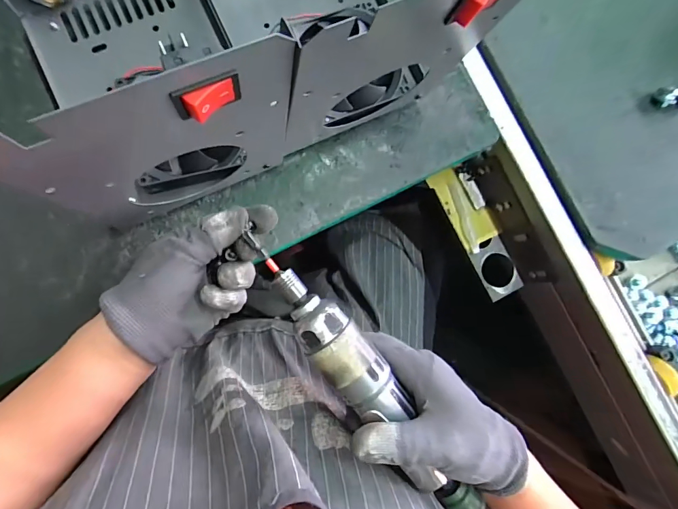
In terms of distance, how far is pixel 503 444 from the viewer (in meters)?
0.268

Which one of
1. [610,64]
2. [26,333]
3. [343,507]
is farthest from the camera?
[610,64]

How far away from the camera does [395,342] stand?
0.959 feet

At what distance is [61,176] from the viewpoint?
0.642 feet

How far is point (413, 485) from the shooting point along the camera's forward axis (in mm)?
276

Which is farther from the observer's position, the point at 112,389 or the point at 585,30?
the point at 585,30

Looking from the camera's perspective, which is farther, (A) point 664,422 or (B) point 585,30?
(B) point 585,30

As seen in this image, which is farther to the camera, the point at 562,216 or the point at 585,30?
the point at 585,30

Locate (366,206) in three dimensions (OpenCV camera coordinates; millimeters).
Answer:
(25, -46, 374)

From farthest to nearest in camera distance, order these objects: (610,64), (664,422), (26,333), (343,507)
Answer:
(610,64)
(664,422)
(26,333)
(343,507)

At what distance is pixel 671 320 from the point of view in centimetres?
48.0

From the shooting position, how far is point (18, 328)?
30.9 centimetres

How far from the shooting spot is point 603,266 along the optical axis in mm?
422

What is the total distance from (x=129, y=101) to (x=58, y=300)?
0.783 feet

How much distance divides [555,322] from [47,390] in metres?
0.490

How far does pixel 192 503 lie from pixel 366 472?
0.374ft

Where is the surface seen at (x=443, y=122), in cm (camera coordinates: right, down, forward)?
(10.0, -12.8, 38.7)

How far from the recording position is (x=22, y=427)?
0.242m

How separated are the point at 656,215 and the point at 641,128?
0.294 feet

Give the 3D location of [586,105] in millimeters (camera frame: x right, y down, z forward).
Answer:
(257, -155, 428)

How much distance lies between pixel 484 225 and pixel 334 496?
33.0 cm

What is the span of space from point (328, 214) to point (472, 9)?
0.198 meters

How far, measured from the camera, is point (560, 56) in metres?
0.439
